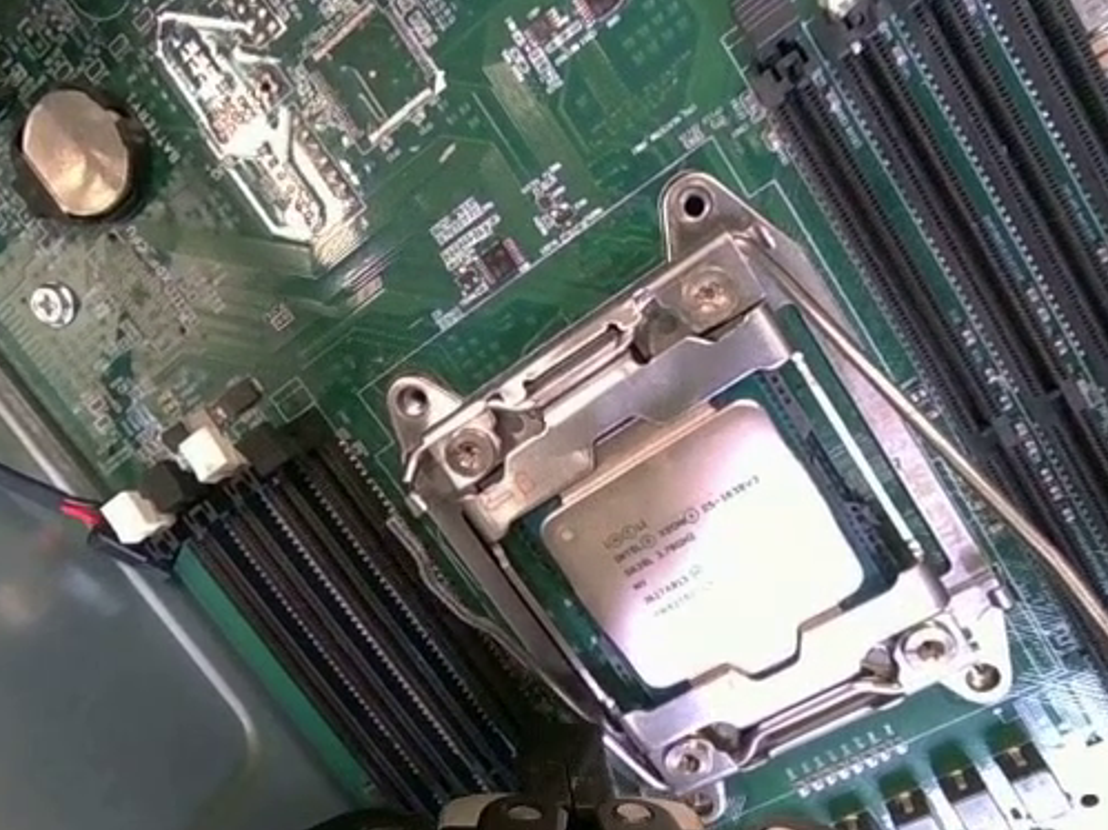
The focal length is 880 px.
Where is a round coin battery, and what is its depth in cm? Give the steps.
Pixel: (78, 152)
Edges: (81, 89), (81, 218)
Span in pixels = 218 - 89 = 129 px
Actual span ≈ 2.0 cm
Distance from the camera = focal length × actual span / span in pixels = 880 × 2.0 / 129 = 13.6 cm
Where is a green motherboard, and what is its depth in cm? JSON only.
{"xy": [516, 156], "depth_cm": 13.9}
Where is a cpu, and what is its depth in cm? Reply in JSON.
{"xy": [724, 542], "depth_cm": 14.5}
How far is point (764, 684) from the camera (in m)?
0.153
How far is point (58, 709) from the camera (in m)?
0.142
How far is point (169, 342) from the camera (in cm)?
16.1
